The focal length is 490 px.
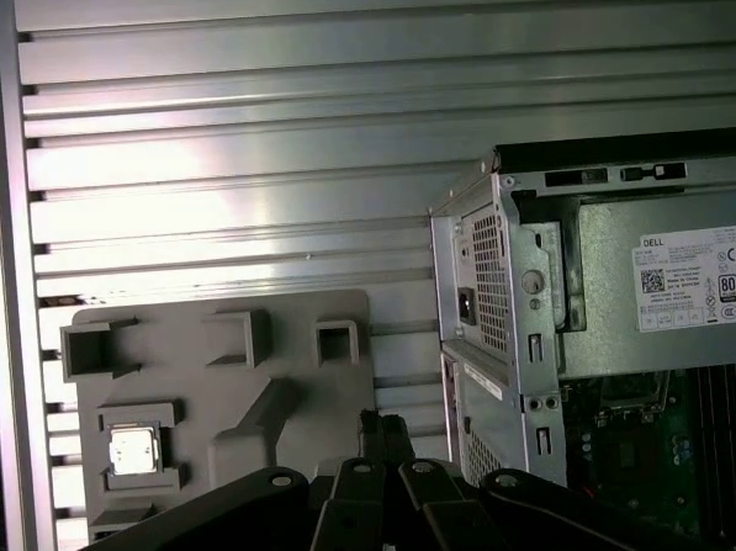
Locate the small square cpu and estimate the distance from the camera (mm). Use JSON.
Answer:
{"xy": [133, 448], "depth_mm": 342}

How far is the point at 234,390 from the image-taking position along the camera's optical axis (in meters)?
0.358

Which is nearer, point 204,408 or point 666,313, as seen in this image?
point 666,313

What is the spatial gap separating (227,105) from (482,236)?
0.710ft

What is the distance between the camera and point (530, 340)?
198mm

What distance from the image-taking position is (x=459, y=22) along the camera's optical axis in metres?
0.368

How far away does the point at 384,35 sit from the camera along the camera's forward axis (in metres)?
0.367

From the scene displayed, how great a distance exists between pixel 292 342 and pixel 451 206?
152 millimetres

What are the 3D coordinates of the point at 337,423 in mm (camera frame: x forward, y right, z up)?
(362, -23, -110)

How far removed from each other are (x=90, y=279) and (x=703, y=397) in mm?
462

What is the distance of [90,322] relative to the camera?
32.6 centimetres

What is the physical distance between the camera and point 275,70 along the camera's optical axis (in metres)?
0.365

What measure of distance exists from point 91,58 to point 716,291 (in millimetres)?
426

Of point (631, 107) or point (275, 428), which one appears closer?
point (275, 428)

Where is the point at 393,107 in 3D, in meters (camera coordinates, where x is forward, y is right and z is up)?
(0.368, 0.019, 0.126)

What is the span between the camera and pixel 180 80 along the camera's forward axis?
36.3 centimetres

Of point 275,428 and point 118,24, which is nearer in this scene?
point 275,428

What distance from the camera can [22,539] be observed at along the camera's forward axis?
0.357m
